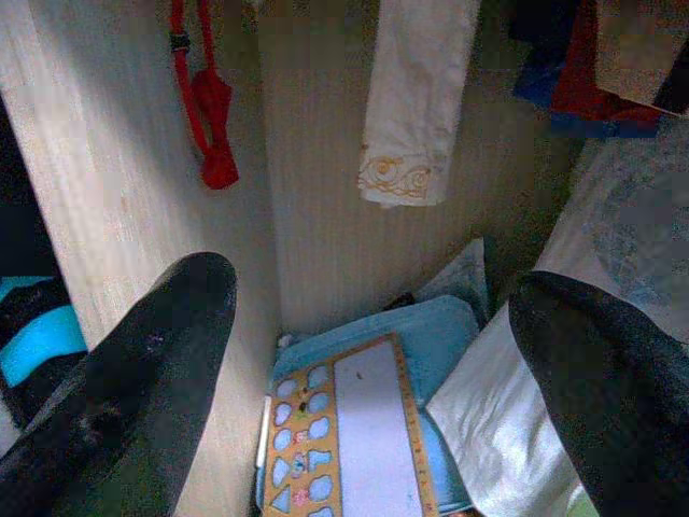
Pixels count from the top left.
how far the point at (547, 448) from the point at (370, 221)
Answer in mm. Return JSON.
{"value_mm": 340}
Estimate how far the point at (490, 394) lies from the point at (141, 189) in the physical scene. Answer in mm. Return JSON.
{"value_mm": 370}
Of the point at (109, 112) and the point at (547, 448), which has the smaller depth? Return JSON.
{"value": "point at (109, 112)"}
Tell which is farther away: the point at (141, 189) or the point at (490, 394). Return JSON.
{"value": "point at (490, 394)"}
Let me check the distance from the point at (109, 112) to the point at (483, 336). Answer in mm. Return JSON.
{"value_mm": 399}
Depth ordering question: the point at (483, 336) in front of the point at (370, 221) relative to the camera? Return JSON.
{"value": true}
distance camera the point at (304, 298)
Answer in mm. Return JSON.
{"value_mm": 664}
